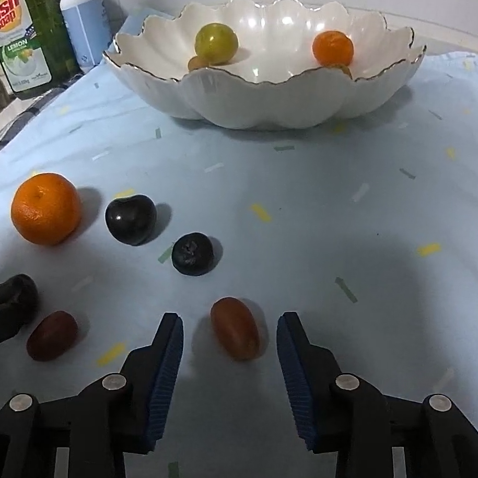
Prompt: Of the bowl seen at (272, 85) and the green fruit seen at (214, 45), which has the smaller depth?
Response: bowl

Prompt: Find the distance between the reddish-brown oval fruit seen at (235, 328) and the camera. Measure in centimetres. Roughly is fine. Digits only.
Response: 13

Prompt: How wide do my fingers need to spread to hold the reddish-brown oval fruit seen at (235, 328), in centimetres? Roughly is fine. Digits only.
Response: 2

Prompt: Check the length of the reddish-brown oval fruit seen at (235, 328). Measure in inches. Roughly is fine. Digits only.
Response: 1

